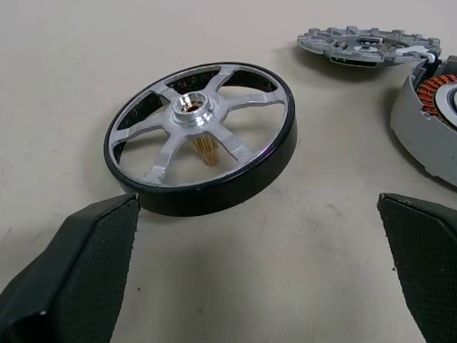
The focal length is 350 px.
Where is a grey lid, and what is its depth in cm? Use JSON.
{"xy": [352, 40], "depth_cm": 23.2}
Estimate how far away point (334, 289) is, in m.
0.123
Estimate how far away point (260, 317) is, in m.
0.118
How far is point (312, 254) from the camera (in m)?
0.132
